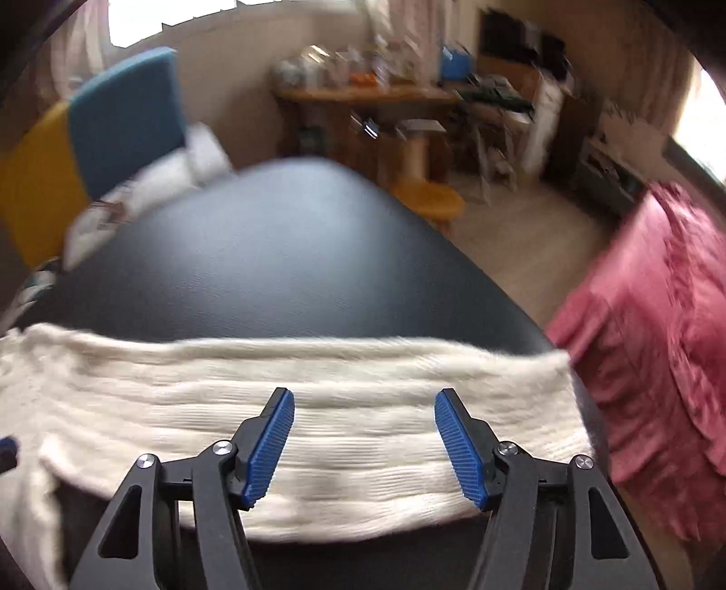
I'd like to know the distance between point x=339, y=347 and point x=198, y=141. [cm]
My estimate is 87.6 centimetres.
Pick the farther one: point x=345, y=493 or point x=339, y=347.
Point x=339, y=347, I'd say.
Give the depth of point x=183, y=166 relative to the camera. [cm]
Around 59.6 centimetres.
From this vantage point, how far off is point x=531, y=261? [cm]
That's 102.9 centimetres.
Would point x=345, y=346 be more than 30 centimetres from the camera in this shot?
No.
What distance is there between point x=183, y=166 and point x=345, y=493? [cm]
Around 86.6 centimetres.
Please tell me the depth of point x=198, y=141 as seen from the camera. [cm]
Point x=198, y=141 sits about 63.6 centimetres away.
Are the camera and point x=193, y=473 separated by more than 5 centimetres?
Yes.
